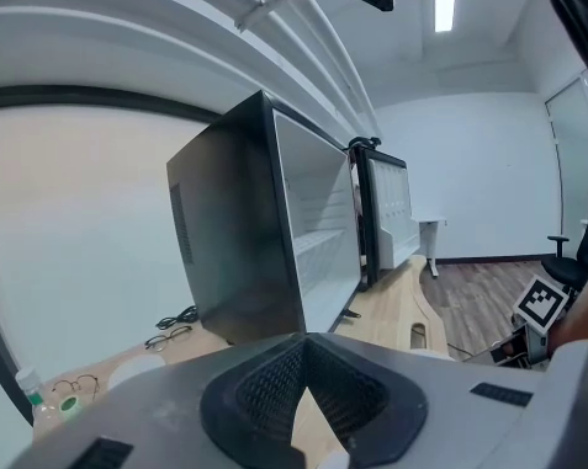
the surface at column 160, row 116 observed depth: 0.797 m
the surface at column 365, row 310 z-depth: 0.491 m
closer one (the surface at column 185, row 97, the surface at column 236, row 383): the surface at column 236, row 383
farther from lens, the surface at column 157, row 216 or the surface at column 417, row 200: the surface at column 417, row 200
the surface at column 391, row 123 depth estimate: 2.345 m
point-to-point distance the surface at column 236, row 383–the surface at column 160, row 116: 1.232 m
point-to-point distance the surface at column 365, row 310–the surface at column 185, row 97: 1.327 m
